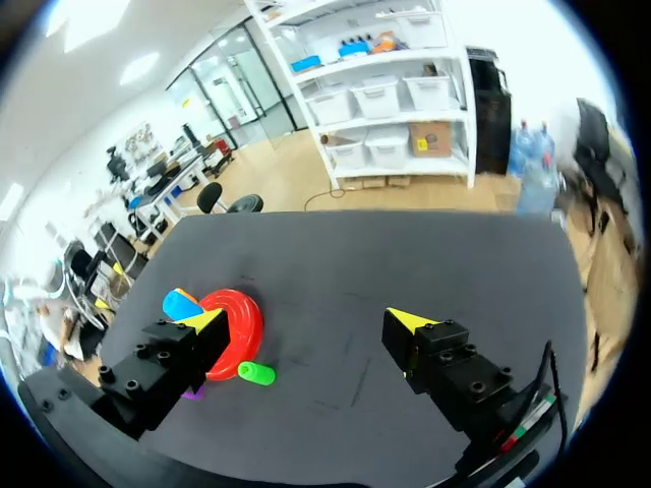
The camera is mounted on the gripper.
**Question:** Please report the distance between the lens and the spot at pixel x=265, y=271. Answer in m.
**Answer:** 0.400 meters, roughly.

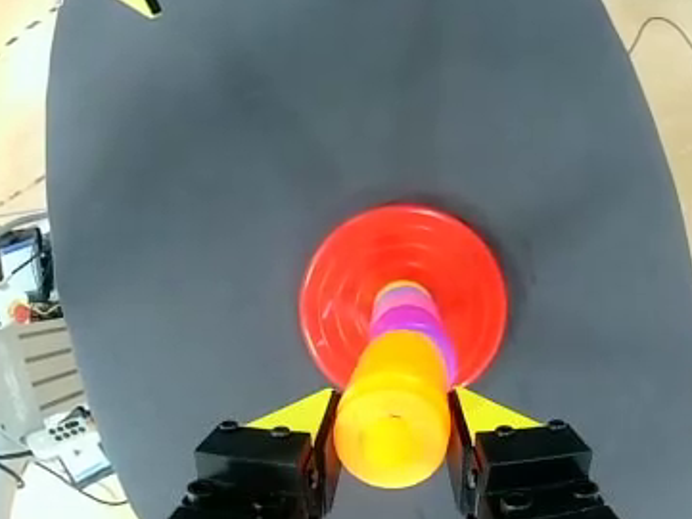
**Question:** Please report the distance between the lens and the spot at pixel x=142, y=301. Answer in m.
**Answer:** 0.373 meters, roughly.

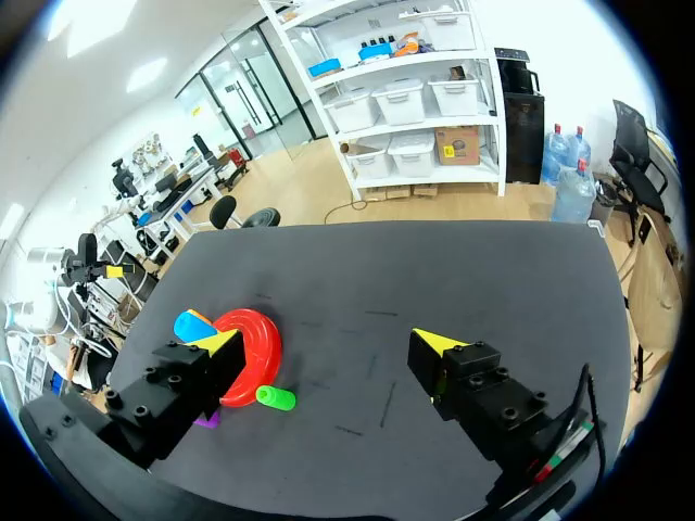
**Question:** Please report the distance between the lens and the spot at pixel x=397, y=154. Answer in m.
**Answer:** 1.333 meters, roughly.

